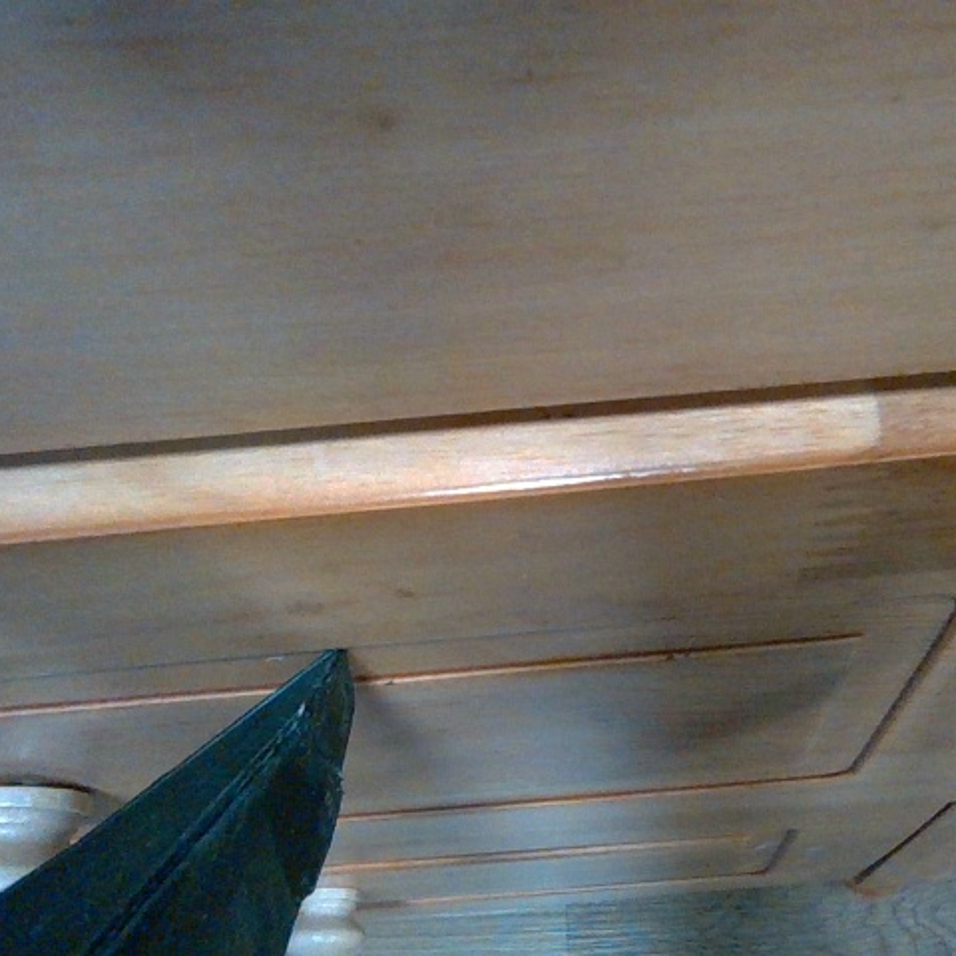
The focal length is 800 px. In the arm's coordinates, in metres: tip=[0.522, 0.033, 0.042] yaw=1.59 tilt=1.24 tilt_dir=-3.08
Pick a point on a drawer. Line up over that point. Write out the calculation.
Drawer: at (616, 700)
Where the gripper would land: (658, 665)
Error right in the picture ~ -0.006 m
Error up in the picture ~ 0.002 m
Picture right, in the arm's axes = (cos(yaw), sin(yaw)) = (cos(1.59), sin(1.59)) = (-0.019, 1.000)
Picture up, in the arm's axes = (-sin(yaw), cos(yaw)) = (-1.000, -0.019)
Move = error right * picture right + error up * picture up = -0.006 * (-0.019, 1.000) + 0.002 * (-1.000, -0.019) = (-0.002, -0.006) m
New position = tip + move = (0.522, 0.033) + (-0.002, -0.006) = (0.520, 0.027) m
Distance to move = sqrt((-0.002)**2 + (-0.006)**2) = 0.006 m
Lined up before the move (within 0.02 m)? 0.006 < 0.02, so yes
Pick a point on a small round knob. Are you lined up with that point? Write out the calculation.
Small round knob: at (8, 819)
Where the gripper would land: (658, 665)
Error right in the picture ~ -0.102 m
Error up in the picture ~ -0.009 m
Picture right, in the arm's axes = (cos(yaw), sin(yaw)) = (cos(1.59), sin(1.59)) = (-0.019, 1.000)
Picture up, in the arm's axes = (-sin(yaw), cos(yaw)) = (-1.000, -0.019)
Move = error right * picture right + error up * picture up = -0.102 * (-0.019, 1.000) + (-0.009) * (-1.000, -0.019) = (0.011, -0.102) m
New position = tip + move = (0.522, 0.033) + (0.011, -0.102) = (0.533, -0.069) m
Distance to move = sqrt(0.011**2 + (-0.102)**2) = 0.103 m
Lined up (within 0.02 m)? 0.103 >= 0.02, so no
